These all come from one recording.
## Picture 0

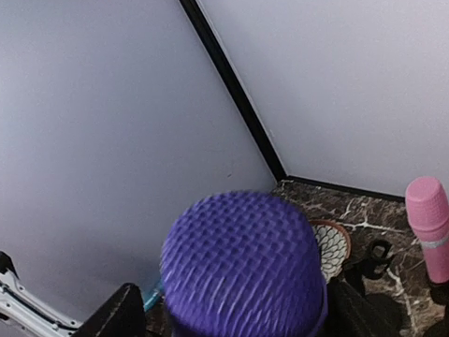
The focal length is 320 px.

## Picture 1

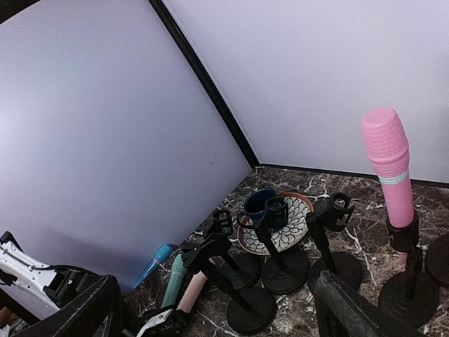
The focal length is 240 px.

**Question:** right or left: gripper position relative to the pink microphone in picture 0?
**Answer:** left

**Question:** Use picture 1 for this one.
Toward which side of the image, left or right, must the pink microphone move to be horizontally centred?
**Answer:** left

